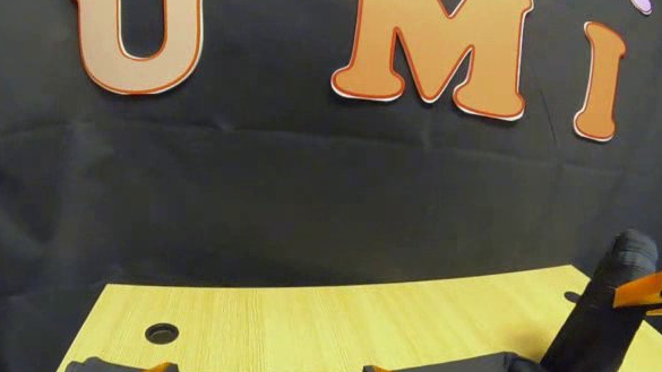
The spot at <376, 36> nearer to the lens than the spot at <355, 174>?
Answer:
Yes.
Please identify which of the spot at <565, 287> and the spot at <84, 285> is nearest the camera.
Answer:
spot at <84, 285>
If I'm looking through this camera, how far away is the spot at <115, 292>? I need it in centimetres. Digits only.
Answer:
59.6
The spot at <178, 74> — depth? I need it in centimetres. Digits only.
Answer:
55.3
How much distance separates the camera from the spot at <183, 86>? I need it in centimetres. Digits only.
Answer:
55.0
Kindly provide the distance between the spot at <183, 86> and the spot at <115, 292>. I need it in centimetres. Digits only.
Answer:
47.1
